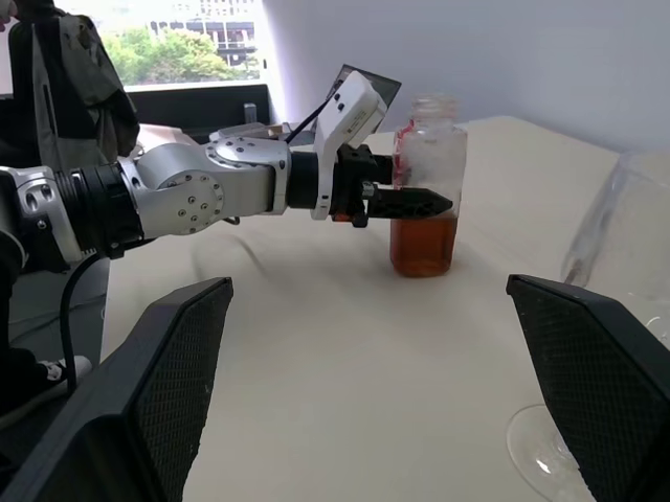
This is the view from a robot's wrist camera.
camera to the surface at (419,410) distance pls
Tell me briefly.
Depth: 267 millimeters.
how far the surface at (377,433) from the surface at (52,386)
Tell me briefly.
Roughly 1182 millimeters.
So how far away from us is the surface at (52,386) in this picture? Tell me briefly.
The camera is 1107 millimeters from the surface at (52,386).
